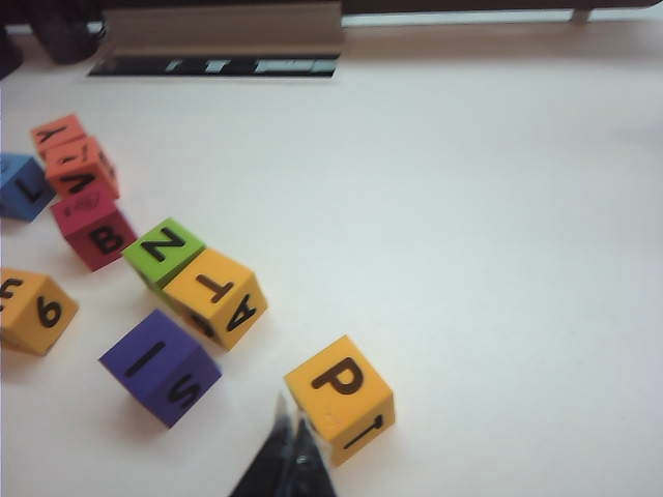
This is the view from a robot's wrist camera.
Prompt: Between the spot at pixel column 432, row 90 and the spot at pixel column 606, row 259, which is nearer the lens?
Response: spot at pixel column 606, row 259

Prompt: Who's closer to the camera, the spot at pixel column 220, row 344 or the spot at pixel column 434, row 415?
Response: spot at pixel column 434, row 415

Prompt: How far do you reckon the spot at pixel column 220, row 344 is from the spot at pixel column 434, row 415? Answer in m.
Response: 0.171

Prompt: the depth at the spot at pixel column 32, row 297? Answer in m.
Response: 0.368

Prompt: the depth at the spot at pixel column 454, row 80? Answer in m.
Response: 0.588

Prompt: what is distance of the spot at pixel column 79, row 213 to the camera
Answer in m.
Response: 0.423

